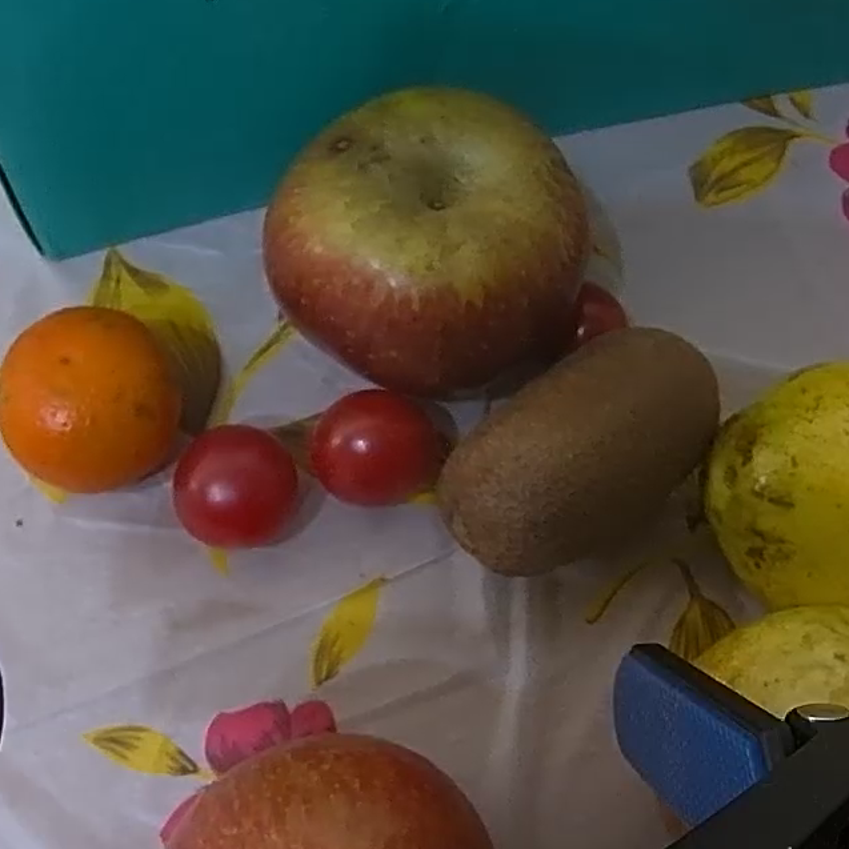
**Someone told to hand over the right one of the kiwi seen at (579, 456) and the yellow fruit seen at (837, 492), as seen in this photo, gives the kiwi. Was that wrong? Format: JSON**
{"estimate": "yes"}

**Which direction, right or left, is a sideways-moving arm going if it passes over the yellow fruit seen at (837, 492) before the kiwi? Format: JSON**
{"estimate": "left"}

